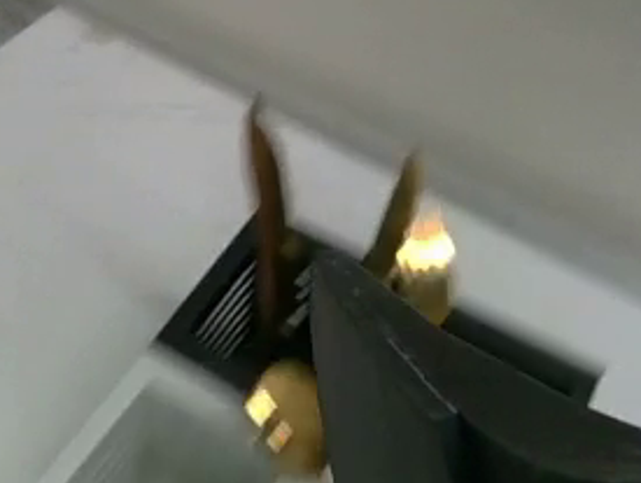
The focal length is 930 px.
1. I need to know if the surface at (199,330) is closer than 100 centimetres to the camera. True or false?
True.
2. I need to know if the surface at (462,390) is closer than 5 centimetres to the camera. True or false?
False.
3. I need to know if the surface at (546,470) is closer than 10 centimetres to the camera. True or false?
True.
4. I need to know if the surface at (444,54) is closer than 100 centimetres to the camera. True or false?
True.
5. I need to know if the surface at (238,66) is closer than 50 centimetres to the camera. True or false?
False.
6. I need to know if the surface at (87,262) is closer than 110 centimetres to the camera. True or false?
True.
